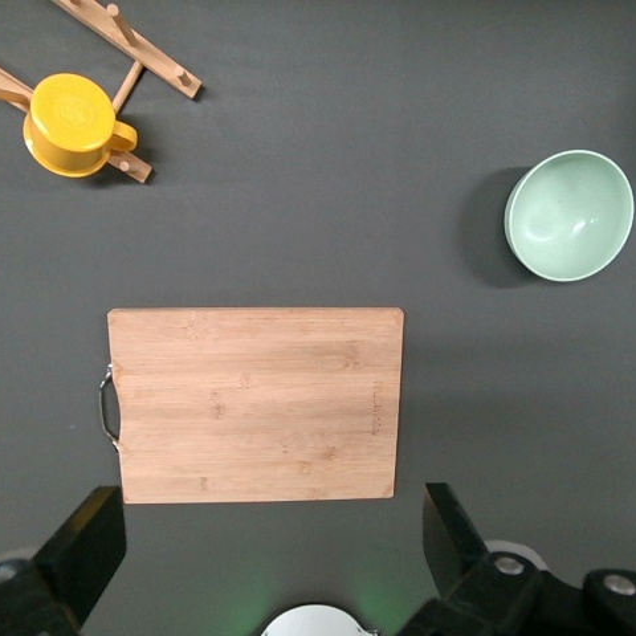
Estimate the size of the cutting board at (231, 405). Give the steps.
Actual size ≈ 32.9 cm
Edges: (118, 405), (399, 405)
Size in pixels = 399 - 118 = 281 px
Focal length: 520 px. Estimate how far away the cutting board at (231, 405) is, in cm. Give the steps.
Distance from the camera = focal length × actual size / size in pixels = 520 × 32.9 / 281 = 60.9 cm
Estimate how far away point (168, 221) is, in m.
0.561
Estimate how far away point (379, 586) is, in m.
0.681
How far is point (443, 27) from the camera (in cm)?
53.4
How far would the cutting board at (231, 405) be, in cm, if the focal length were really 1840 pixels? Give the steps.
Distance from the camera = focal length × actual size / size in pixels = 1840 × 32.9 / 281 = 215.4 cm
